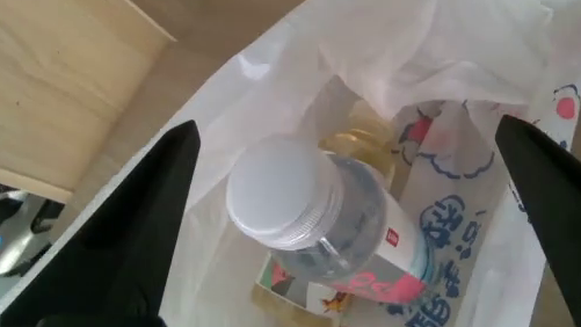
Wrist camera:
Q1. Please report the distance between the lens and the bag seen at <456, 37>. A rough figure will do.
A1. 0.25 m.

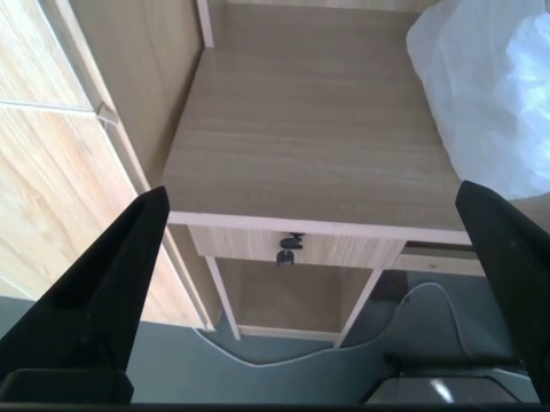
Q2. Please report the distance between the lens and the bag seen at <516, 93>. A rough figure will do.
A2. 0.36 m.

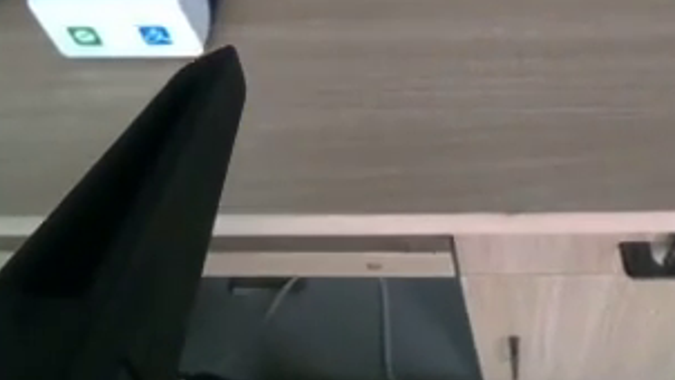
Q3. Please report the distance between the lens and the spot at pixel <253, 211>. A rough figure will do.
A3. 0.43 m.

